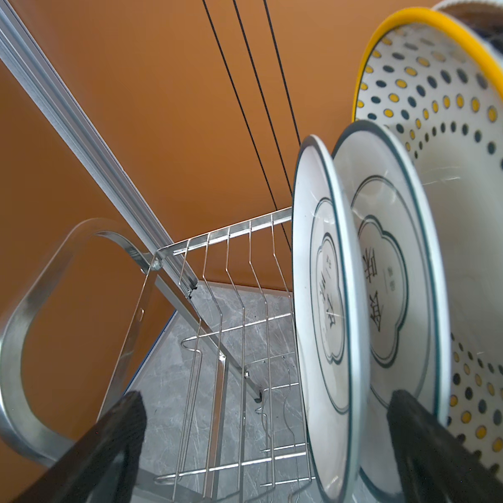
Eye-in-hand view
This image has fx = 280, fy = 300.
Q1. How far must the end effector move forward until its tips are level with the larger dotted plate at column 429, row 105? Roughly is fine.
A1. Approximately 9 centimeters.

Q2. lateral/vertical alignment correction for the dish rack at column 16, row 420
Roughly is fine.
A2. Left 13 centimeters / down 5 centimeters.

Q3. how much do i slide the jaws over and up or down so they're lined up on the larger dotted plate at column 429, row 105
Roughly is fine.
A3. Right 8 centimeters / up 8 centimeters.

